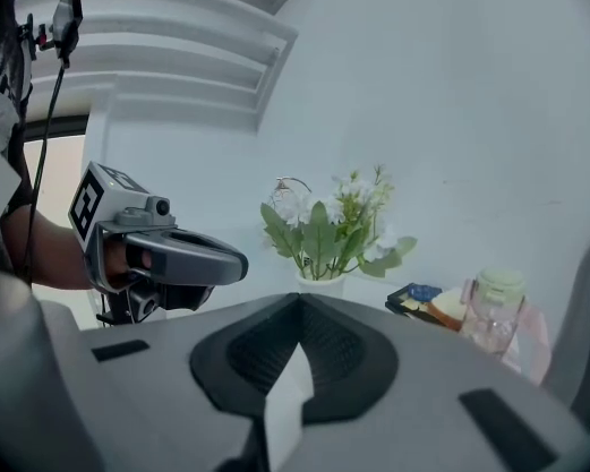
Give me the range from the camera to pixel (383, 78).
Roughly 367mm.
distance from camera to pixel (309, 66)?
Roughly 566mm.
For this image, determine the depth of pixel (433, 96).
Roughly 286mm.
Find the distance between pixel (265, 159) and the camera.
Roughly 996mm.
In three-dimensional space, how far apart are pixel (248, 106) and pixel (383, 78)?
Roughly 969mm.
